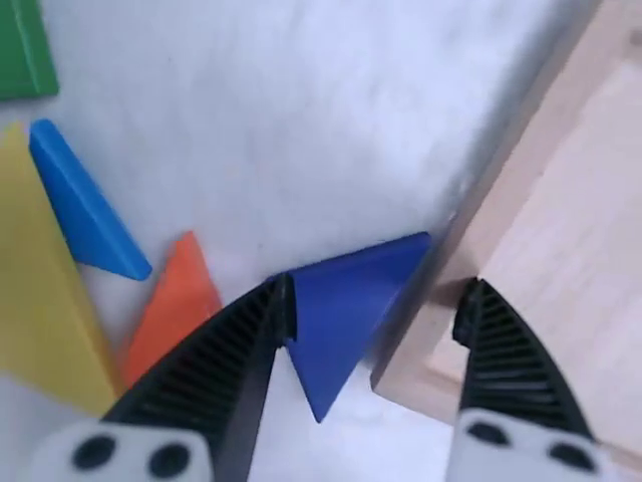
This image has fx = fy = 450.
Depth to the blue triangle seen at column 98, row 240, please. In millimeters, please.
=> 122
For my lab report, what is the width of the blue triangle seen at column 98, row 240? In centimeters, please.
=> 1.3
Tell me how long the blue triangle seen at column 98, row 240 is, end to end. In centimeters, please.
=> 4.0
